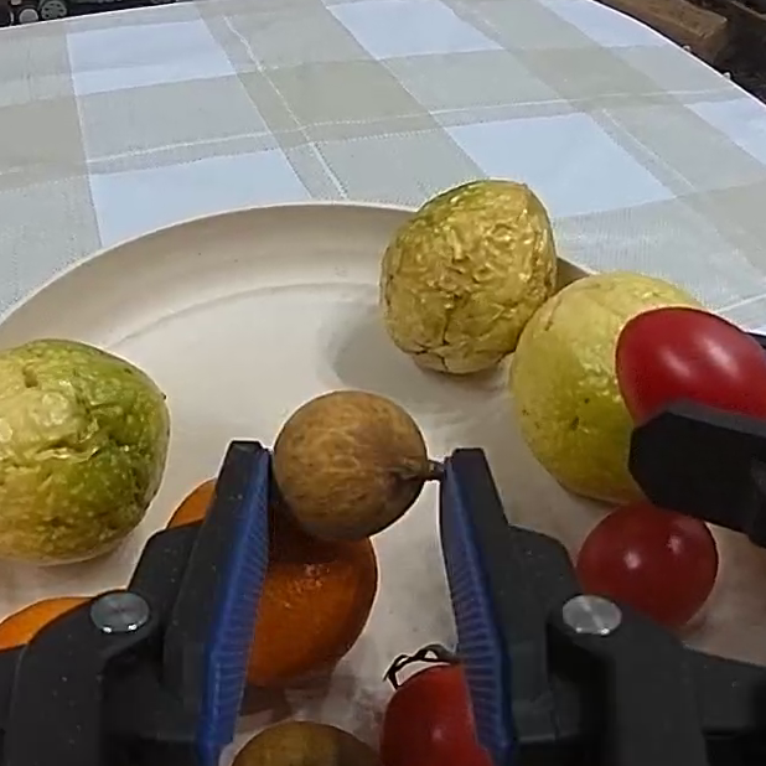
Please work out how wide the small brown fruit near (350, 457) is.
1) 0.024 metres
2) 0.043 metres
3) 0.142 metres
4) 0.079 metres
1)
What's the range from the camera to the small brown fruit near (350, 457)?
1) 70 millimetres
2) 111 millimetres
2)
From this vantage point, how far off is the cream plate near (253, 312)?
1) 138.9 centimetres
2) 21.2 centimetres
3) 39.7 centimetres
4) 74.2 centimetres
2)
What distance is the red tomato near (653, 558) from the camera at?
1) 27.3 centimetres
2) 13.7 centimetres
2)
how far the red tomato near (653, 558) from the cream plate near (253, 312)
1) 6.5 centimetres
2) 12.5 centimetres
2)
